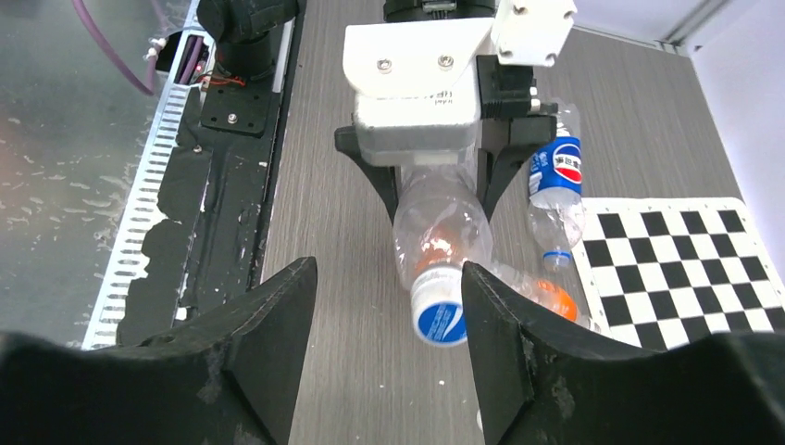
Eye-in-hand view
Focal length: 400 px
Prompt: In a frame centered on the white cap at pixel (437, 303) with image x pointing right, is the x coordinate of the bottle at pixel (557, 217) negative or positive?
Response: Positive.

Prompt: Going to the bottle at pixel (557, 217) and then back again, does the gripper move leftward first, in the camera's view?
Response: No.

